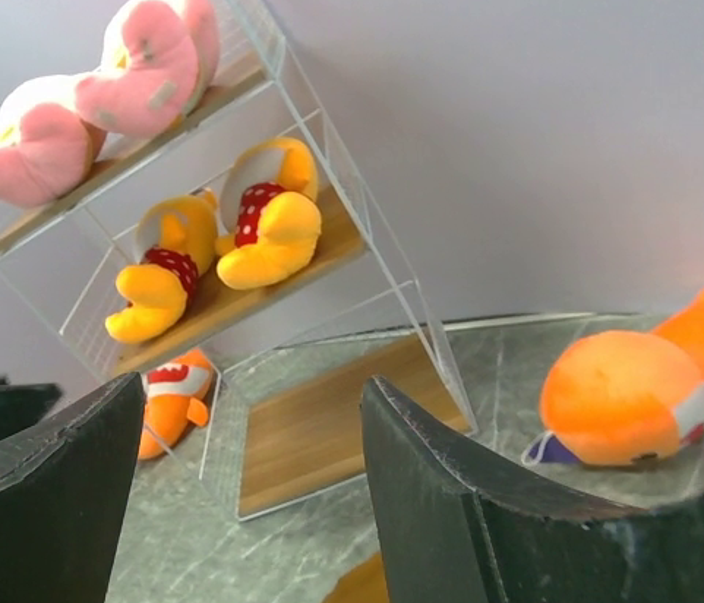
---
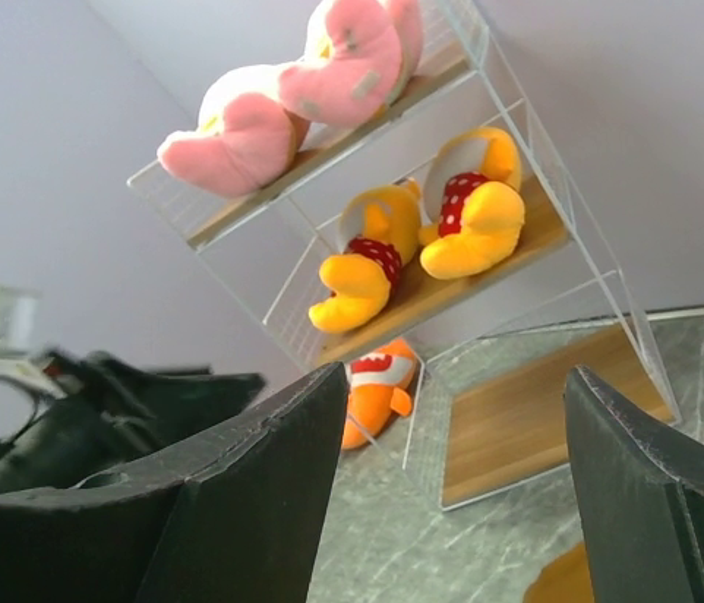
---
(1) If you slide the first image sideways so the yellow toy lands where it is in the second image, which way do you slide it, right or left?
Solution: right
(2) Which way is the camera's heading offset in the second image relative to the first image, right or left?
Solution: left
